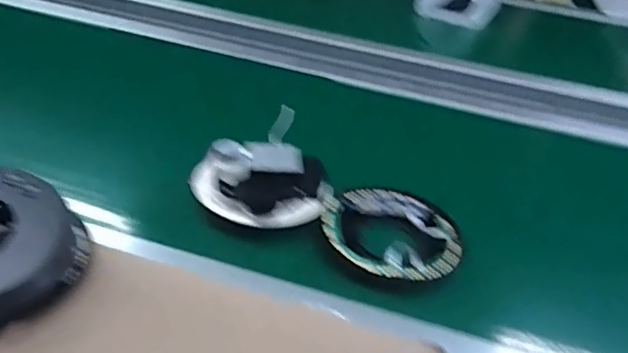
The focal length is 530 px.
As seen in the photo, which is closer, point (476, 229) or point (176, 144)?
point (476, 229)

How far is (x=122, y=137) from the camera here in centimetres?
104.1

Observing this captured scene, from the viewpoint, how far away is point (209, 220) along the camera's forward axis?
118.3cm

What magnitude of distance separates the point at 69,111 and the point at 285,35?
42.4cm

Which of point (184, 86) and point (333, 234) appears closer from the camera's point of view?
point (333, 234)

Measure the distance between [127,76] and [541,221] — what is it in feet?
2.48

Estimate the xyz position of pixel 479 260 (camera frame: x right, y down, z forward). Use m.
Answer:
(0.293, 0.149, 0.950)

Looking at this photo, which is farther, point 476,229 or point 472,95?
point 476,229

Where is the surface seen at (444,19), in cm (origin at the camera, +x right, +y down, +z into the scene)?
(25.9, -31.1, 107.3)

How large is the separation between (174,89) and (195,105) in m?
0.05

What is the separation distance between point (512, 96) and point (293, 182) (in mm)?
508

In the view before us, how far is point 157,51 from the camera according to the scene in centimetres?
89.0

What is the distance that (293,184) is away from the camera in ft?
1.60

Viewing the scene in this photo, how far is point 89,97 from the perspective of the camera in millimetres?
965

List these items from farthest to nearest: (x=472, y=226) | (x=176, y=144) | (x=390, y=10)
1. (x=390, y=10)
2. (x=176, y=144)
3. (x=472, y=226)

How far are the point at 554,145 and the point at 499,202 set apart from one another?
5.23 inches

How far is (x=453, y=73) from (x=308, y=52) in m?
0.24

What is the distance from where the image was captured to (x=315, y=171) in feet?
1.68

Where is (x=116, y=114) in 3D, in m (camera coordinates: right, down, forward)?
(-0.370, -0.116, 1.000)

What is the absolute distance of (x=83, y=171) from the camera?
106.2cm

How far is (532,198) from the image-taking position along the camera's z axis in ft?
2.93

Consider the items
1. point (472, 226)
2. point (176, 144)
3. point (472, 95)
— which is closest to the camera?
point (472, 95)

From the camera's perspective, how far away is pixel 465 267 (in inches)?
37.94
